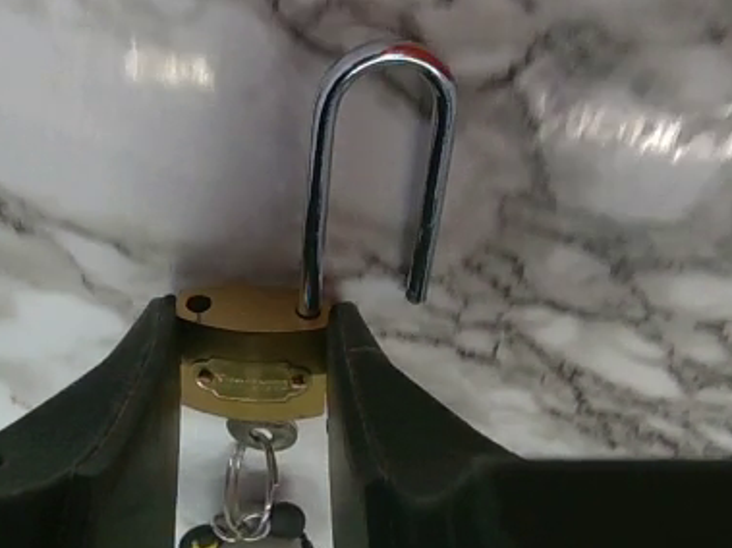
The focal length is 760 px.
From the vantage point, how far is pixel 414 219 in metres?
0.141

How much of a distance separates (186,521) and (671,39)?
0.516ft

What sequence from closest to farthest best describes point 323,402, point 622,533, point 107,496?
point 622,533 → point 107,496 → point 323,402

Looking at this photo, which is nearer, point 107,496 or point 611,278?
point 107,496

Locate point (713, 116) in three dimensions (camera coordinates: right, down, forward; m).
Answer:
(0.057, -0.026, 0.128)

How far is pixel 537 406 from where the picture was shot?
0.168 m

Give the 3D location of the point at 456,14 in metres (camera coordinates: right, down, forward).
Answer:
(0.014, -0.041, 0.119)

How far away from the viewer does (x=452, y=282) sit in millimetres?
149

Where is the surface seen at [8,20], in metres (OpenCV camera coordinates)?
(-0.060, -0.043, 0.120)

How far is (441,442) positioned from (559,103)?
0.226ft

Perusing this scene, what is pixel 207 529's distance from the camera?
0.579ft

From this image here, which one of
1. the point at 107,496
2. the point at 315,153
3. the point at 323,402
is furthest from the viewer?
the point at 323,402

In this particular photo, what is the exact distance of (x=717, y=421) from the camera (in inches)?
6.63

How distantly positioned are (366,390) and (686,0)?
0.077 metres

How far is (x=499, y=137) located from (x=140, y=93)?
0.063 m

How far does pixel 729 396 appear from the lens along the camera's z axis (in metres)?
0.164

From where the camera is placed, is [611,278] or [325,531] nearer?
[611,278]

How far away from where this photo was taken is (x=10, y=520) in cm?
5.1

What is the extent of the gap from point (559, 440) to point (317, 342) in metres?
0.065

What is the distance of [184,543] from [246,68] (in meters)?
0.112

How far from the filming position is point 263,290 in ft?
0.492

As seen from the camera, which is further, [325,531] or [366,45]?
[325,531]

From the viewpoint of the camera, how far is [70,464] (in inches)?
2.84
